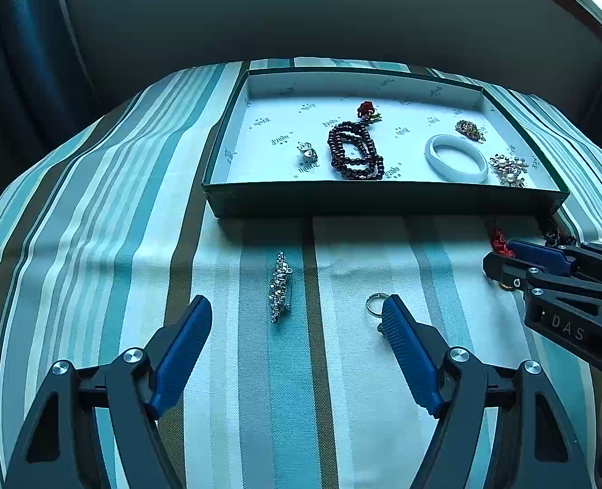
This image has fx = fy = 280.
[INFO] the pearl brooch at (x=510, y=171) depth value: 212 mm
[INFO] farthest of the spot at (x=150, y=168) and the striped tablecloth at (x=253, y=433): the spot at (x=150, y=168)
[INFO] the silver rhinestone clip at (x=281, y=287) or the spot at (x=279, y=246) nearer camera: the silver rhinestone clip at (x=281, y=287)
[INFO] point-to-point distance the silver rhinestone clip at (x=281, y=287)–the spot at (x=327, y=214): 68 mm
